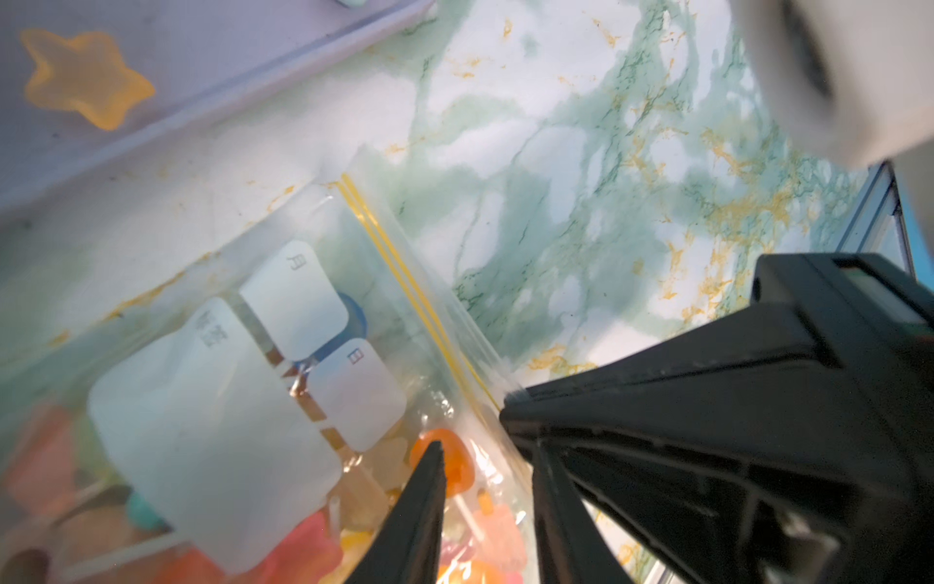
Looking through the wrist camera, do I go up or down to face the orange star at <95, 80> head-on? Up.
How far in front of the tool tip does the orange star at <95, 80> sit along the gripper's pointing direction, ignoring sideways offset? 2.5cm.
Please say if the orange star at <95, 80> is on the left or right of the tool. Left.
